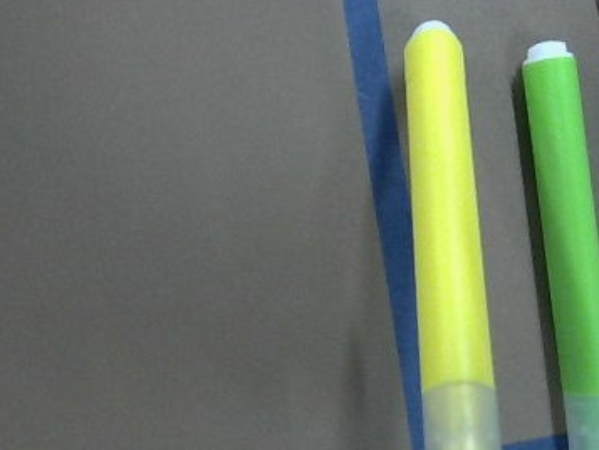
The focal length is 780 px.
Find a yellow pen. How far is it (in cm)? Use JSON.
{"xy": [447, 229], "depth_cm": 17.1}
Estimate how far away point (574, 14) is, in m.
0.238
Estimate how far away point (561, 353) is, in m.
0.215
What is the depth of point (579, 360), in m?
0.213
